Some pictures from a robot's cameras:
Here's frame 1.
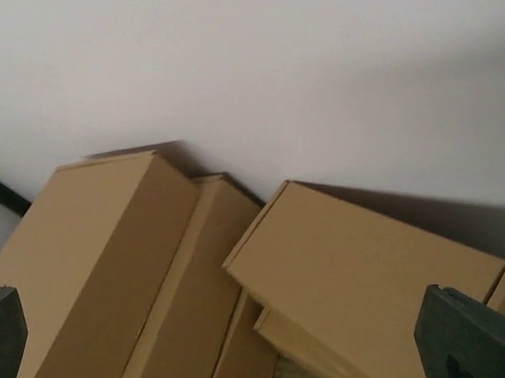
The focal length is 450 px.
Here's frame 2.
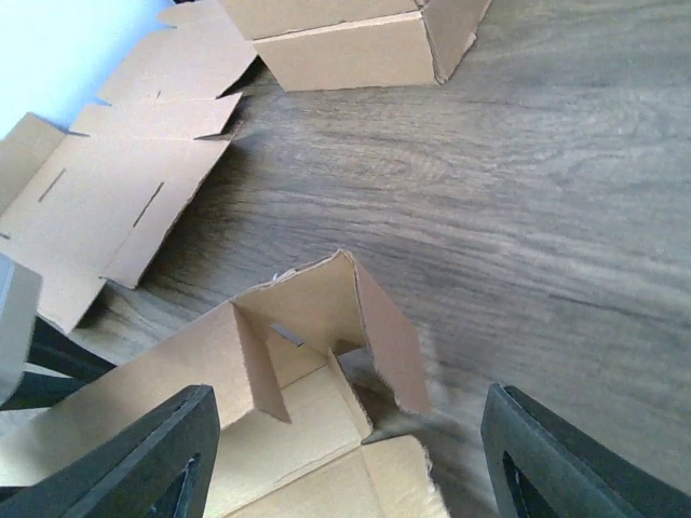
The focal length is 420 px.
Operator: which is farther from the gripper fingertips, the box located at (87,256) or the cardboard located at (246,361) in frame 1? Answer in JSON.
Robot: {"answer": "cardboard"}
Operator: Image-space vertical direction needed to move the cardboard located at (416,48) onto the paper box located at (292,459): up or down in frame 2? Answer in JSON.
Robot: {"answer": "down"}
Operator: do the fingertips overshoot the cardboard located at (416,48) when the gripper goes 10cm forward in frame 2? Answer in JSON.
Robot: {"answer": false}
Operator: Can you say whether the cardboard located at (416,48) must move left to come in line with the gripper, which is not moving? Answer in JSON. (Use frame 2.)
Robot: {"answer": true}
